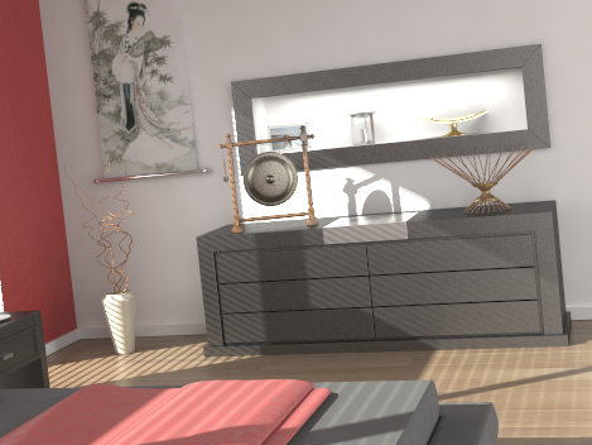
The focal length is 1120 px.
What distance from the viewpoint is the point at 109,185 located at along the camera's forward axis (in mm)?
6283

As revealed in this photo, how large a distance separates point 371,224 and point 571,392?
1.32m

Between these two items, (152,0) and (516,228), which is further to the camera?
(152,0)

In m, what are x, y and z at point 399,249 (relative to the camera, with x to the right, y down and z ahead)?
(0.48, 0.13, 5.34)

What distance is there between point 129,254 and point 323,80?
58.6 inches

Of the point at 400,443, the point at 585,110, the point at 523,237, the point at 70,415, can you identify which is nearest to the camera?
the point at 400,443

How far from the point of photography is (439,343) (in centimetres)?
533

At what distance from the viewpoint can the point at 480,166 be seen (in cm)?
576

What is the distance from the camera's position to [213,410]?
10.6 ft

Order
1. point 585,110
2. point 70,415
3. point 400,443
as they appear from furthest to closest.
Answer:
point 585,110
point 70,415
point 400,443

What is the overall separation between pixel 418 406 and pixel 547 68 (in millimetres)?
2811

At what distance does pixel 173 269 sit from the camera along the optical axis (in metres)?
6.25

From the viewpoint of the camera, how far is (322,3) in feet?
19.2

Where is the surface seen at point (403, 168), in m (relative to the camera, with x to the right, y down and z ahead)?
(0.55, -0.28, 5.85)

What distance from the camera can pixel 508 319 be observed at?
525 cm

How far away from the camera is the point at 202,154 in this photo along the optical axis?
6119mm

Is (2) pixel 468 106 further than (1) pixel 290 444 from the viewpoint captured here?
Yes

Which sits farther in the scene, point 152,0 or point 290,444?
point 152,0

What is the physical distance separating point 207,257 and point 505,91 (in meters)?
1.78

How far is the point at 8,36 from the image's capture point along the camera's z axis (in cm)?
588

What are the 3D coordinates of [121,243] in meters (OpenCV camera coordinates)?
(-0.99, 0.12, 6.31)

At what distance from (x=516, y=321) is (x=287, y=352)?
1096mm

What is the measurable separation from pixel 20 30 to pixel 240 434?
12.2 ft
